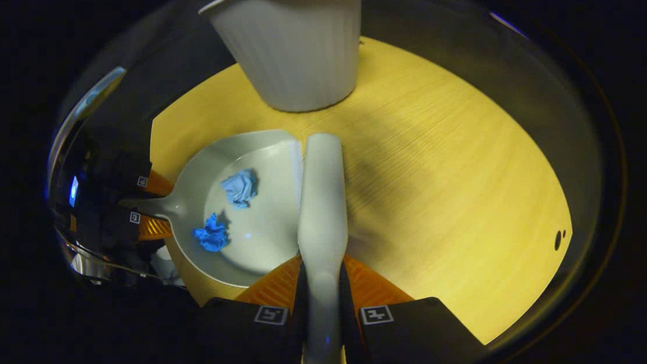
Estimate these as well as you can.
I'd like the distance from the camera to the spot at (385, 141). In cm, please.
Approximately 23.5 cm.

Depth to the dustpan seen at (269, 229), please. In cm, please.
Its depth is about 20.8 cm.

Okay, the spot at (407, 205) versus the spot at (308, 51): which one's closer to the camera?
The spot at (308, 51).

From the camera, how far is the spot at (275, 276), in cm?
Roughly 10.1 cm from the viewpoint.

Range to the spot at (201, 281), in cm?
The camera is 19.6 cm from the spot at (201, 281).

